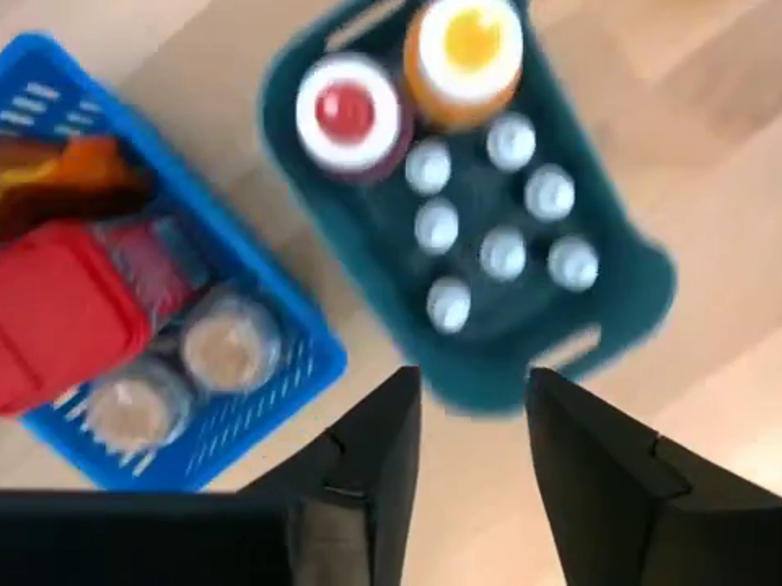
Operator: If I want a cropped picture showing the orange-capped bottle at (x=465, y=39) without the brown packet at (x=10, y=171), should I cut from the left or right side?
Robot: left
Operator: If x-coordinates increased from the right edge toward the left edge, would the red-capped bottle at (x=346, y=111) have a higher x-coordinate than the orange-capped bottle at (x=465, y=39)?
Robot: yes
